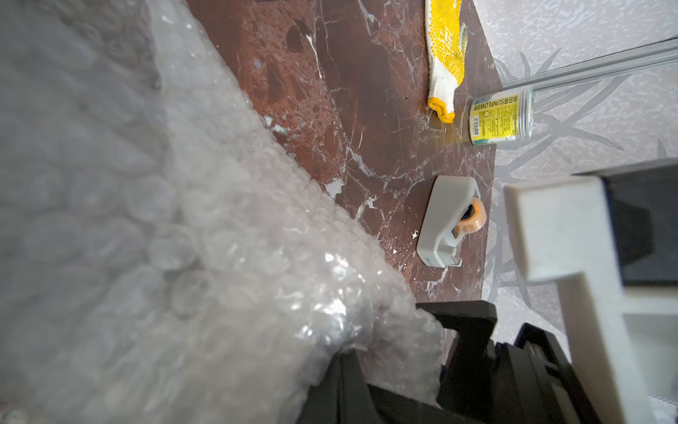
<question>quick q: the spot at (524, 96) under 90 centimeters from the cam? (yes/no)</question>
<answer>Yes.</answer>
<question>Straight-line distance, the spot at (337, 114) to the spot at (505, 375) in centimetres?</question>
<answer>18.1 centimeters.</answer>
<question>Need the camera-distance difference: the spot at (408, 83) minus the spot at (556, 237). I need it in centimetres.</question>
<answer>20.1 centimeters.</answer>
